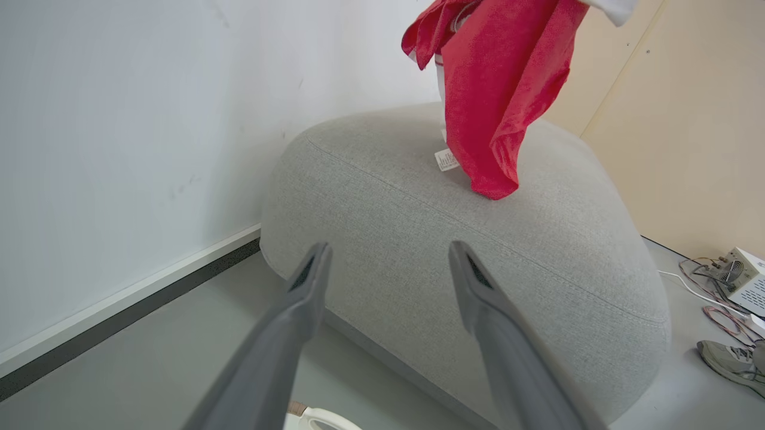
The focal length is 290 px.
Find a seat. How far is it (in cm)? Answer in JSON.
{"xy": [419, 238], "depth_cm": 34.2}
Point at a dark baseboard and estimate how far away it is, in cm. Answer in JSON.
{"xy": [123, 319], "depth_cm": 42.0}
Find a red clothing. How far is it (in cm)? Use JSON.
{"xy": [502, 101], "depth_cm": 28.9}
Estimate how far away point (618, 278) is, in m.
0.308
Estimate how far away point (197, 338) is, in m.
0.459
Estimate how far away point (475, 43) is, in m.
0.273
